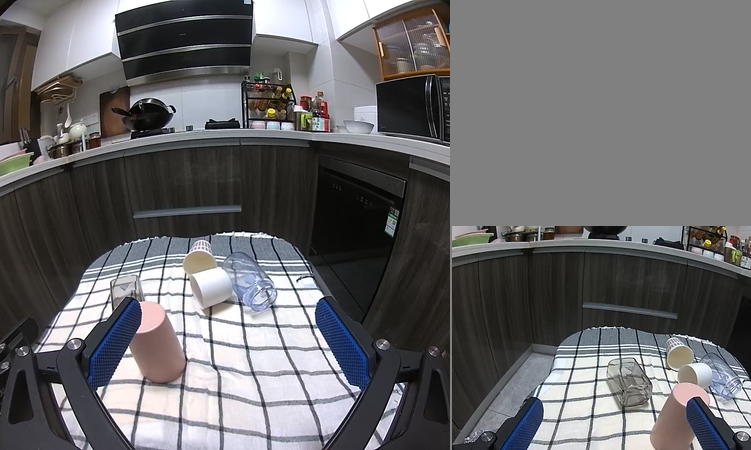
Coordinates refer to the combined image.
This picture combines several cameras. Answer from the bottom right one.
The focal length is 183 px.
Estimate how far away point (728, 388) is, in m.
0.349
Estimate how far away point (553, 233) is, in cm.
126.4
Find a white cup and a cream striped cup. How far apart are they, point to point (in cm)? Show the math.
White cup: pixel (695, 373), depth ~ 35.9 cm
Cream striped cup: pixel (679, 351), depth ~ 45.1 cm
Offset across the image ~ 4.6 cm
Depth offset = 45.1 - 35.9 = 9.2 cm
Distance = sqrt(offset across the image**2 + depth offset**2) = sqrt(4.6**2 + 9.2**2) = 10.3 cm
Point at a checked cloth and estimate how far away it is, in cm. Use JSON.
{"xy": [587, 443], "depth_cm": 26.4}
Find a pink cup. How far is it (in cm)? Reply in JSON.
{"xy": [672, 422], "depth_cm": 23.2}
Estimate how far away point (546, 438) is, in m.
0.261
